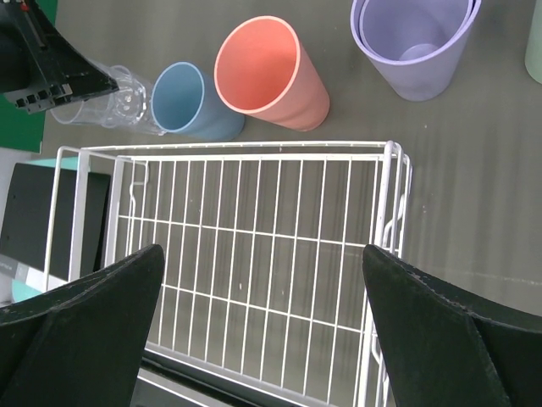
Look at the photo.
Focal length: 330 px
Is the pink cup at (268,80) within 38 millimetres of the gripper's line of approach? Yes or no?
No.
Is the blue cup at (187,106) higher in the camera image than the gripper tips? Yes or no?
Yes.
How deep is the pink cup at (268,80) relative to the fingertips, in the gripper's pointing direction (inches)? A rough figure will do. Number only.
10
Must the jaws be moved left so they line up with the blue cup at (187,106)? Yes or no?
Yes.
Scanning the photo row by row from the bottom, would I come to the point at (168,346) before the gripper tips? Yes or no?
Yes.
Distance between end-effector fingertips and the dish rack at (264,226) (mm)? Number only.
273
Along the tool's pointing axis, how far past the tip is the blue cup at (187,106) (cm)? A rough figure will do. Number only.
28
